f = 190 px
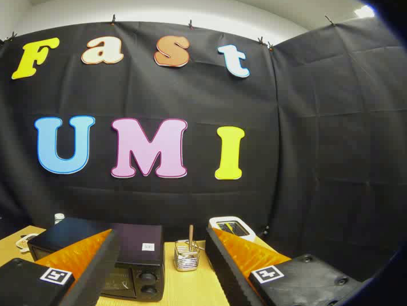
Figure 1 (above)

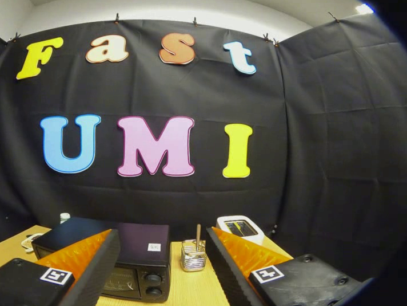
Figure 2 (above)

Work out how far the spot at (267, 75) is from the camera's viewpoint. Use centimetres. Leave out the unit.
105.8
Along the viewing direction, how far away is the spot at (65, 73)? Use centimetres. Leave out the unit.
69.9
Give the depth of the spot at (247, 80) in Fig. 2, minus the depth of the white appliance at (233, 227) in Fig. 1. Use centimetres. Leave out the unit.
40.4
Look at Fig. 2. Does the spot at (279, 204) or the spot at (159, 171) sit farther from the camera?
spot at (279, 204)
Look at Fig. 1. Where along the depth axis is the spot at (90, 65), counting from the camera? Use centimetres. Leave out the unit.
74.7
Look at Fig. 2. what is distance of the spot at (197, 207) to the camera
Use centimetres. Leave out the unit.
88.0
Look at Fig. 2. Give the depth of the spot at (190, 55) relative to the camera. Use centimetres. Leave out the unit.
90.8
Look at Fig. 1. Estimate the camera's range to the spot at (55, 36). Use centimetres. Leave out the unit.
65.1
